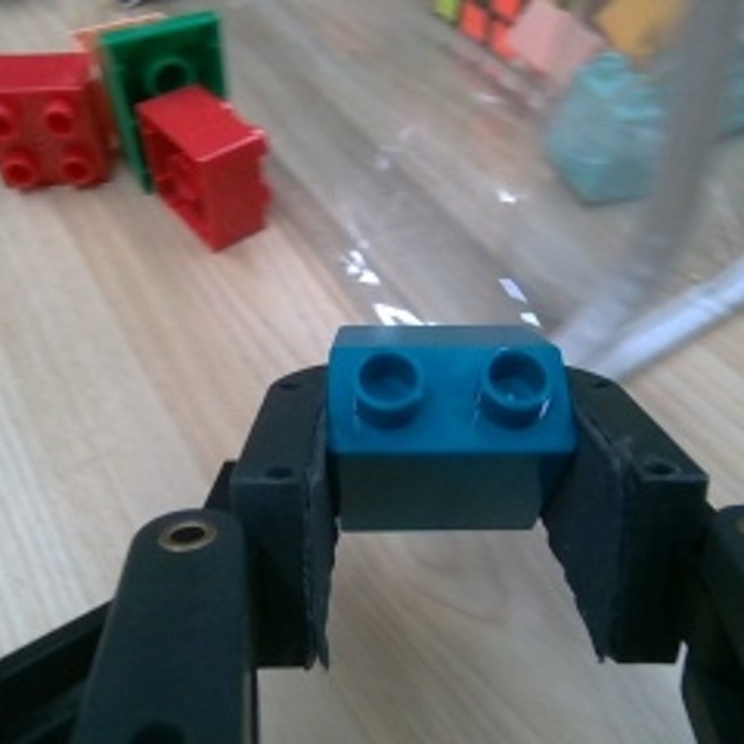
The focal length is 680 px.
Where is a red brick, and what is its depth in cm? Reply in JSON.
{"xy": [38, 119], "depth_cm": 18.7}
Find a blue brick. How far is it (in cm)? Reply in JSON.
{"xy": [451, 423], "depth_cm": 8.5}
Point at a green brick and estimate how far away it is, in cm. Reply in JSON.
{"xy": [168, 72], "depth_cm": 18.7}
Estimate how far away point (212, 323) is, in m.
0.179
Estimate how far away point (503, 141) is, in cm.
23.6
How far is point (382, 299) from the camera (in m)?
0.188
